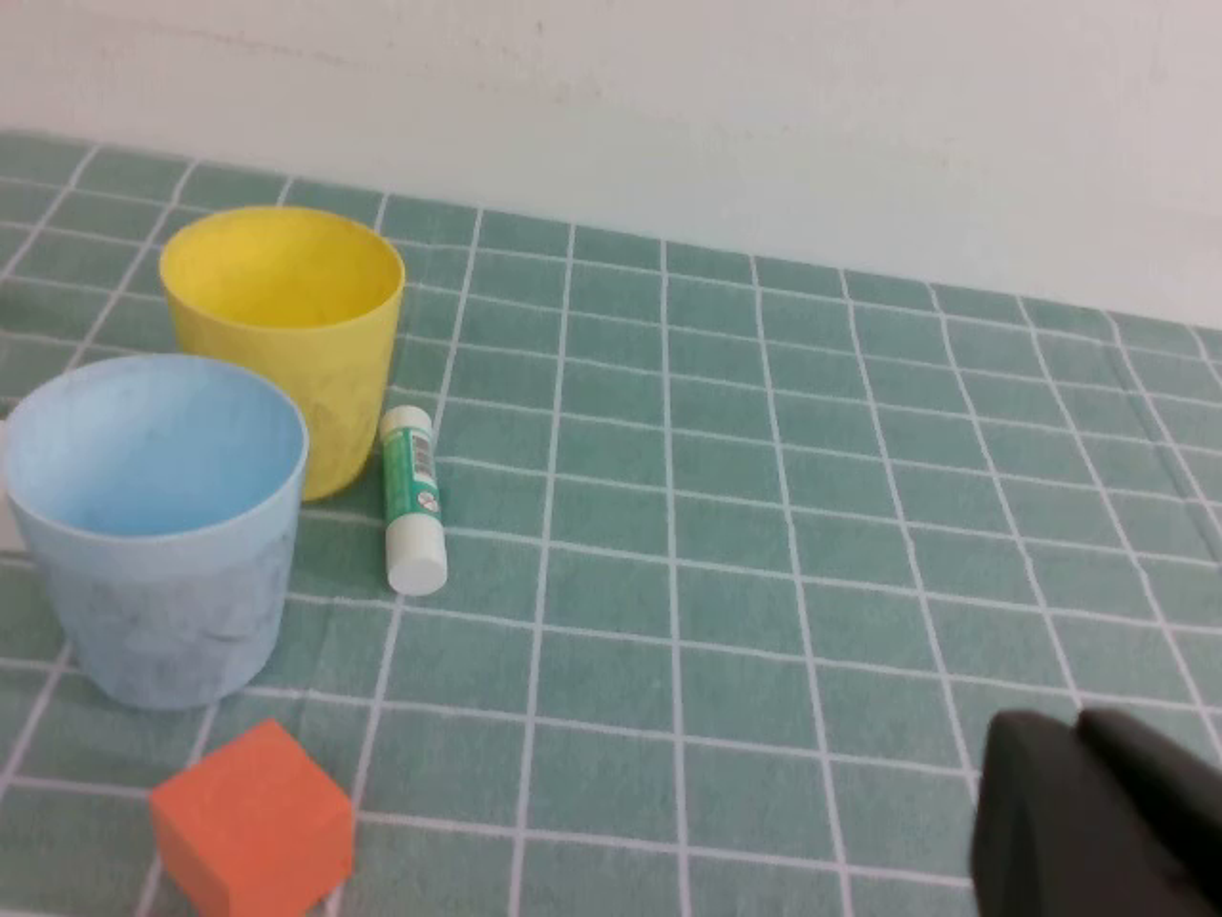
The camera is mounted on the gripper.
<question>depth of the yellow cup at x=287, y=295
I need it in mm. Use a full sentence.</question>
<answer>The yellow cup at x=287, y=295 sits 437 millimetres from the camera.</answer>
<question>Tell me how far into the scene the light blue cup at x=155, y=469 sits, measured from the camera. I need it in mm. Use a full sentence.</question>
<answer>The light blue cup at x=155, y=469 lies at roughly 360 millimetres from the camera.</answer>
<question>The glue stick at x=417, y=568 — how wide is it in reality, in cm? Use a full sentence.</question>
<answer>To fit around the glue stick at x=417, y=568, the fingers should spread 1.9 centimetres.</answer>
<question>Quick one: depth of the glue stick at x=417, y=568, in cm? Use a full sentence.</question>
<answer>Measured from the camera, the glue stick at x=417, y=568 is 39.8 centimetres away.</answer>
